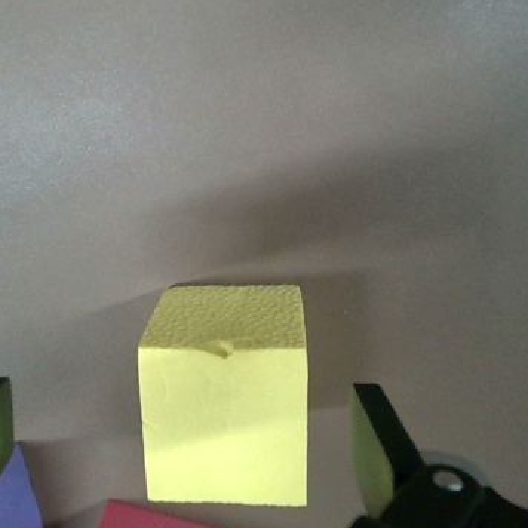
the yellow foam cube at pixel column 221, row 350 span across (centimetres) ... 5.8
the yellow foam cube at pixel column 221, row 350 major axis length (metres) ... 0.082
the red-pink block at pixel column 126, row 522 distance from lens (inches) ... 10.8
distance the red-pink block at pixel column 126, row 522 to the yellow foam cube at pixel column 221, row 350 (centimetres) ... 13.5
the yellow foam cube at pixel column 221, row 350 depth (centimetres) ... 20.0
